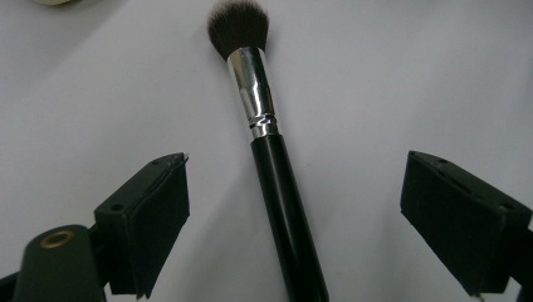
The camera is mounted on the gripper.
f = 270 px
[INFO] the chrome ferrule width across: 1.6 centimeters
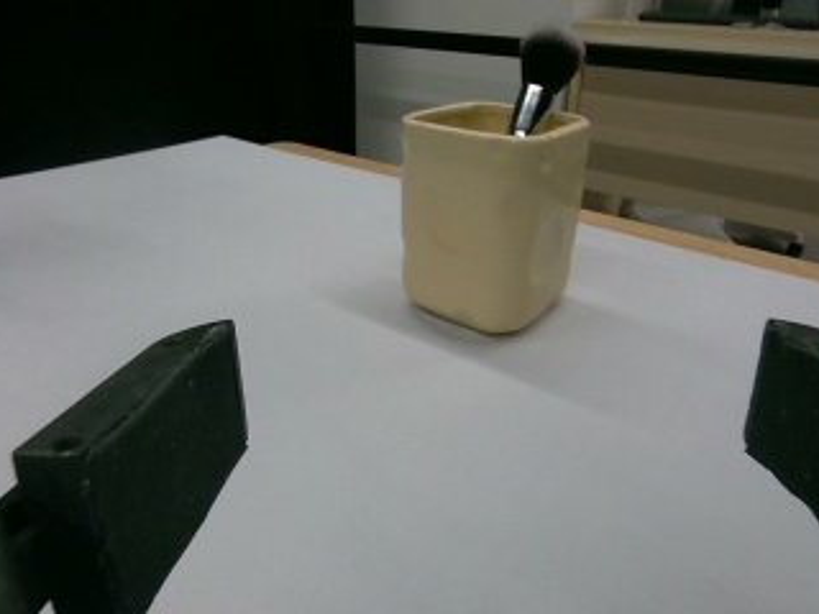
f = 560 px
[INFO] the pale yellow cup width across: 9.6 centimeters
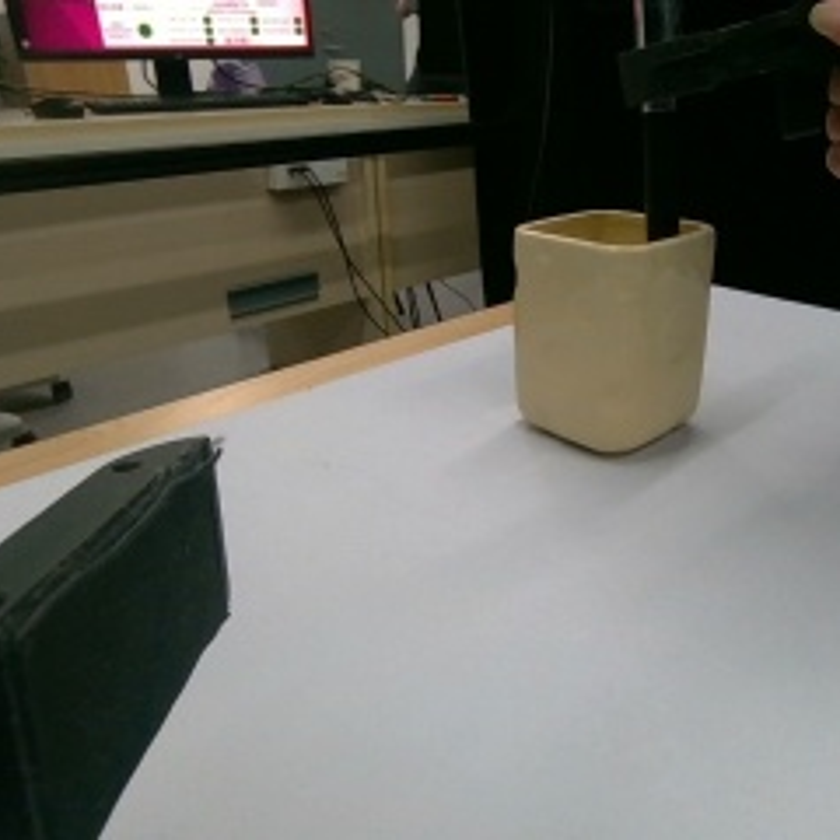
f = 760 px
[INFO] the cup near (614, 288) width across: 9.7 centimeters
